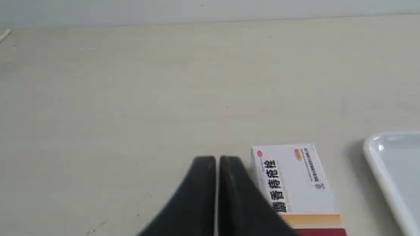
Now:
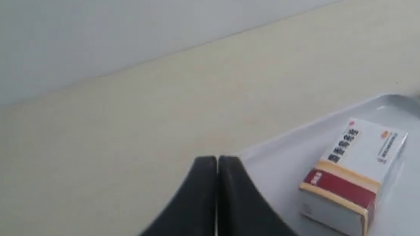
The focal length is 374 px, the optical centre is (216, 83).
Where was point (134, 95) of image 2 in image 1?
[281, 39]
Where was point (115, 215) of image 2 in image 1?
[246, 140]
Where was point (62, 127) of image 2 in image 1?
[209, 49]
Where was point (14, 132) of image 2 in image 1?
[169, 41]
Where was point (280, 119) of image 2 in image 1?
out of view
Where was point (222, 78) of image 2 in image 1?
[378, 48]
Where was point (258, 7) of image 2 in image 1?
out of view
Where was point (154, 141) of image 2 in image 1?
[293, 88]
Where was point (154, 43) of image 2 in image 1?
out of view
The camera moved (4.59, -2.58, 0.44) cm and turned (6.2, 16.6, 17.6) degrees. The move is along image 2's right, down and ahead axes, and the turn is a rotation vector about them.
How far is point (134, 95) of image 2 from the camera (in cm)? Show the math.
Match in image 1: (281, 39)
Lens distortion: small
Without the rotation = (281, 39) rotated by (-6.2, -16.6, -17.6) degrees = (163, 79)
Disparity in x = 163 - 134 = 29 px
Pixels from centre = 163 - 216 = -53 px
Depth = (focal length * move right - pixels from centre * move ahead) / disparity = (374 * 4.59 - (-53) * 0.44) / 29 = (1716.66 - (-23.32)) / 29 = 1739.98 / 29 = 60.0 cm
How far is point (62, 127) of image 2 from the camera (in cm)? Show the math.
Match in image 1: (209, 49)
Lens distortion: small
Without the rotation = (209, 49) rotated by (-6.2, -16.6, -17.6) degrees = (94, 110)
Disparity in x = 94 - 62 = 32 px
Pixels from centre = 94 - 216 = -122 px
Depth = (focal length * move right - pixels from centre * move ahead) / disparity = (374 * 4.59 - (-122) * 0.44) / 32 = (1716.66 - (-53.68)) / 32 = 1770.34 / 32 = 55.3 cm
